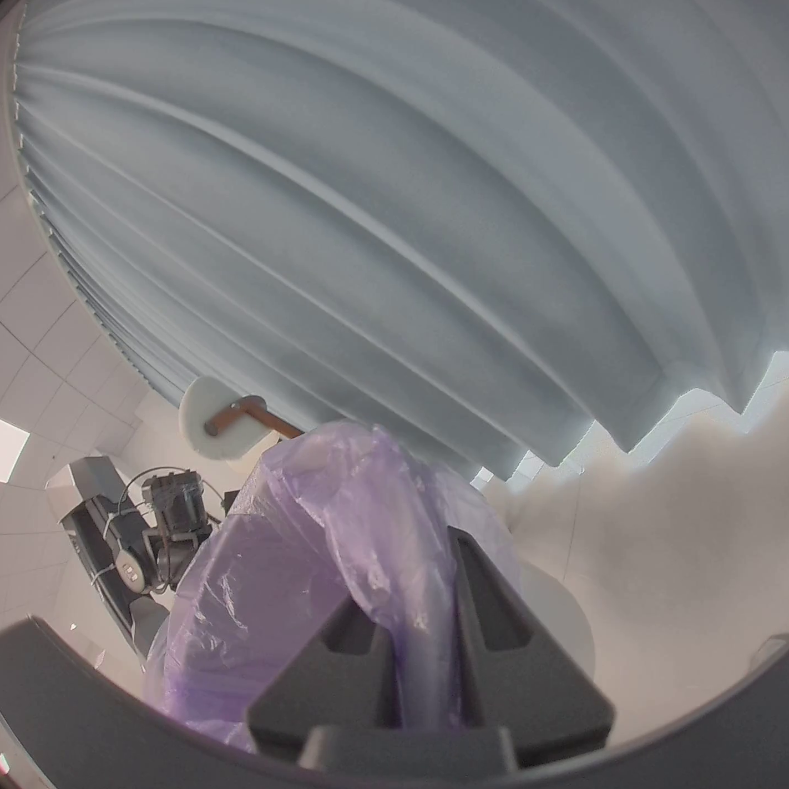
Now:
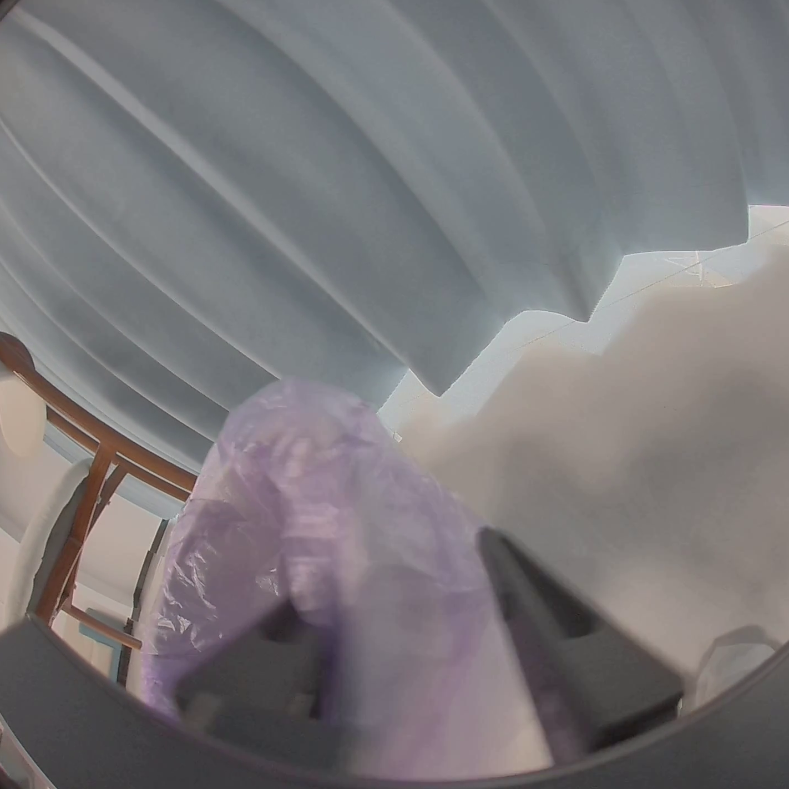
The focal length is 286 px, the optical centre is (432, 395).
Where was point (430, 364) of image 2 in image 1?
[623, 430]
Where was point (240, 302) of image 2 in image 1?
[484, 381]
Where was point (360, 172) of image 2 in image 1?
[595, 308]
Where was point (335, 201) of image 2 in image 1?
[579, 333]
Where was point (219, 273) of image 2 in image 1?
[468, 361]
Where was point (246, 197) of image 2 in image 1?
[524, 339]
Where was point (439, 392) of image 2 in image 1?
[627, 450]
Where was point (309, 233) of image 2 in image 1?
[563, 359]
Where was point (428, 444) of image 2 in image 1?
[614, 483]
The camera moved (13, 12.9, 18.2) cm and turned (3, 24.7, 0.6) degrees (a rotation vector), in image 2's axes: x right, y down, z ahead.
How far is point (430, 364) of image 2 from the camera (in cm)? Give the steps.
In image 1: (623, 430)
Lens distortion: too large to triangulate
Depth ~ 37.2 cm
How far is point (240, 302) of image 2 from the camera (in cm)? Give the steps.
In image 1: (484, 381)
Lens distortion: too large to triangulate
Depth ~ 33.7 cm
